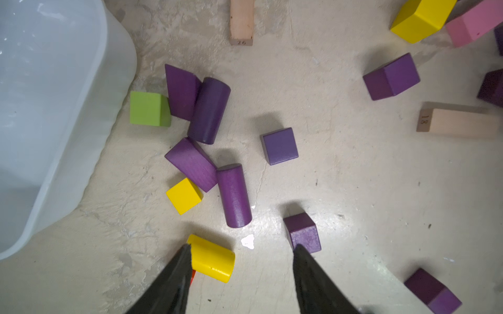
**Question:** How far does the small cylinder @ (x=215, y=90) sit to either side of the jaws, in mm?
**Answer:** left: 27

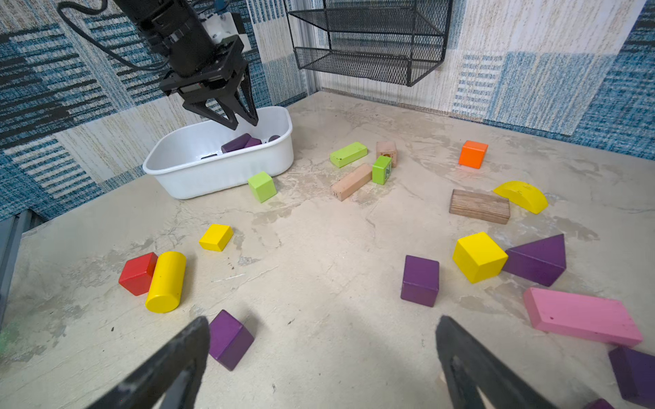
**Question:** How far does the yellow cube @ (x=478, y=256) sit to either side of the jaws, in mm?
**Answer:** right: 141

